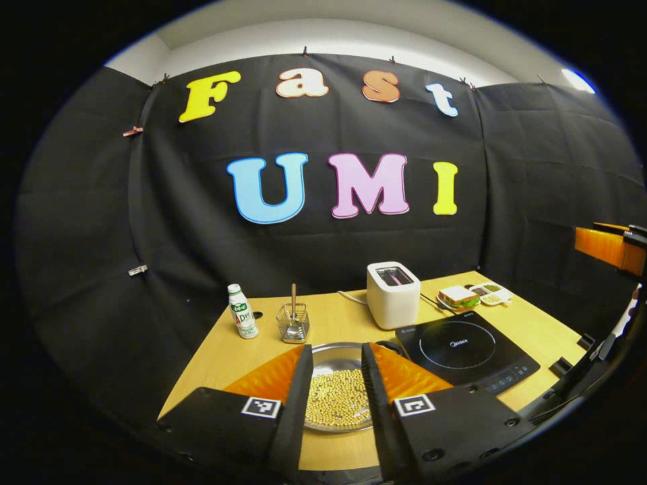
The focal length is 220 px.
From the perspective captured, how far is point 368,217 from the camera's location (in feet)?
3.021

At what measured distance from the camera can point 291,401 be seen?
72 mm

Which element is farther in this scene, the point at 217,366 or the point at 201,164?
the point at 201,164

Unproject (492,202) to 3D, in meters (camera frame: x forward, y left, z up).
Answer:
(0.954, -0.963, 0.272)

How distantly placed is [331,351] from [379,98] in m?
1.149

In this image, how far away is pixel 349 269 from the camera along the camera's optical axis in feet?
3.203

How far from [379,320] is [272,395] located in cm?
58.7

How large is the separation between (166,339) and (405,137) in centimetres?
150.9

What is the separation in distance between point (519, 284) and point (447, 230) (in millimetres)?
666

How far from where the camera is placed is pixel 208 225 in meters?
0.826

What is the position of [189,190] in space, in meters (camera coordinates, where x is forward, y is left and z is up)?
(0.779, 0.575, 0.254)

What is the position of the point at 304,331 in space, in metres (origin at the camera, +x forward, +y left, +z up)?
(0.572, 0.058, -0.287)

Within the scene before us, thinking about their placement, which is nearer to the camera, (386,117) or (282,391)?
(282,391)

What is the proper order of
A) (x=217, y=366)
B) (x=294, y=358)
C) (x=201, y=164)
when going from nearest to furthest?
(x=294, y=358) → (x=217, y=366) → (x=201, y=164)

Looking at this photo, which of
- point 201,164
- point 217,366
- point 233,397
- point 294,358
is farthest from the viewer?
point 201,164

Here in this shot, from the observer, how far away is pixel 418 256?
0.994m

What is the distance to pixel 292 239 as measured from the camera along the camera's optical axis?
2.999 ft

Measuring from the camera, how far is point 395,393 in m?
0.071

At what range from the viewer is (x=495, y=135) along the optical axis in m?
0.818

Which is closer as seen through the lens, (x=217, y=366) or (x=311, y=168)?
(x=217, y=366)

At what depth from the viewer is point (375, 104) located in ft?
2.585

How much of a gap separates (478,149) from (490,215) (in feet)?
1.449

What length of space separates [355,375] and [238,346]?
1.179ft
